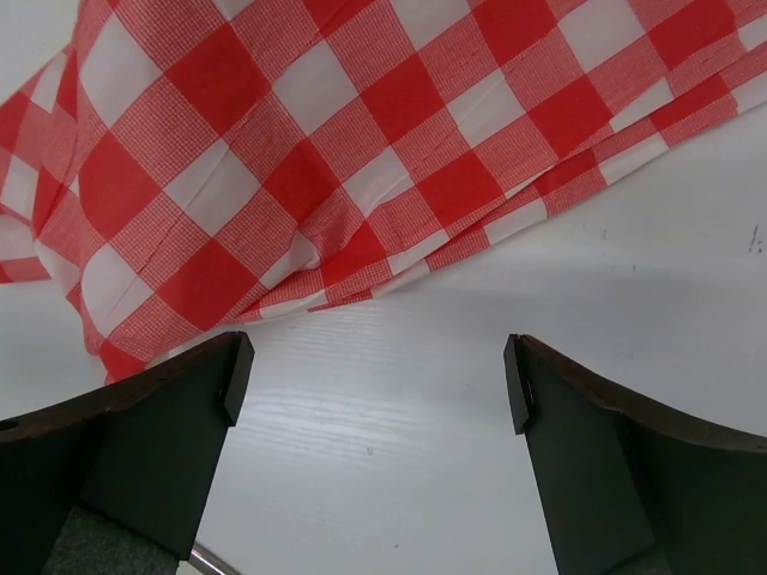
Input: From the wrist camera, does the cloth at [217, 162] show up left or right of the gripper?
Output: left
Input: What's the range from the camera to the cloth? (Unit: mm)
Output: 191
